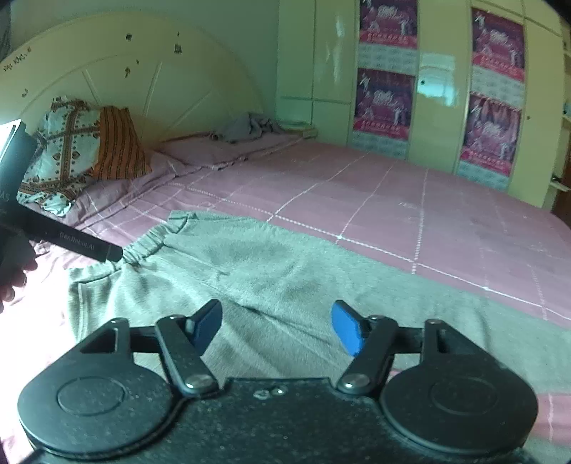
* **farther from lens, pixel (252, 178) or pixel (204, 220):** pixel (252, 178)
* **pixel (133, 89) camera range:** 33 inches
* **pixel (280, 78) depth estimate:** 67 inches
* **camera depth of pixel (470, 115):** 47 inches
